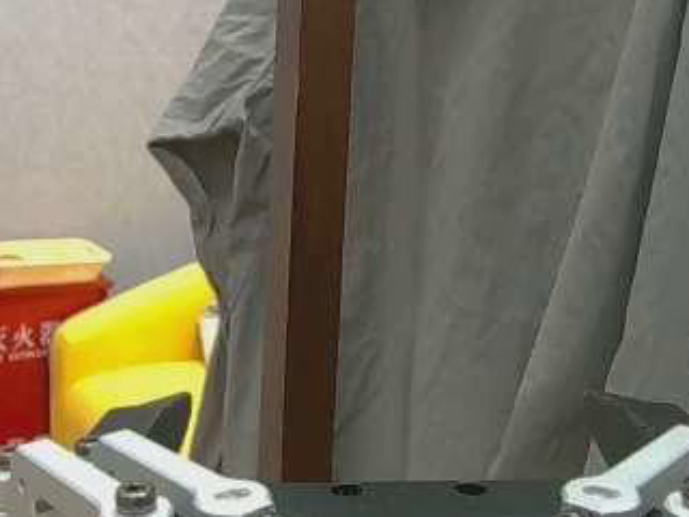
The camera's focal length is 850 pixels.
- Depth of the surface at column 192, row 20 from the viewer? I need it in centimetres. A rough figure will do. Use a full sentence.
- Measured from the camera, the surface at column 192, row 20 is 205 cm away.
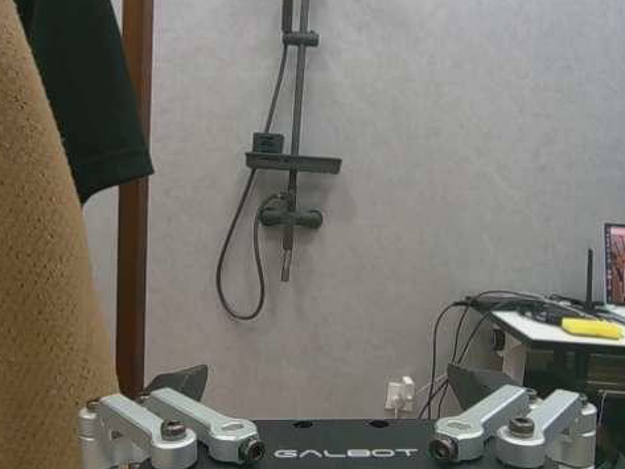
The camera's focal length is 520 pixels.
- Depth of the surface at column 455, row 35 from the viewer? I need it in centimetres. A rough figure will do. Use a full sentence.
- Measured from the camera, the surface at column 455, row 35 is 160 cm away.
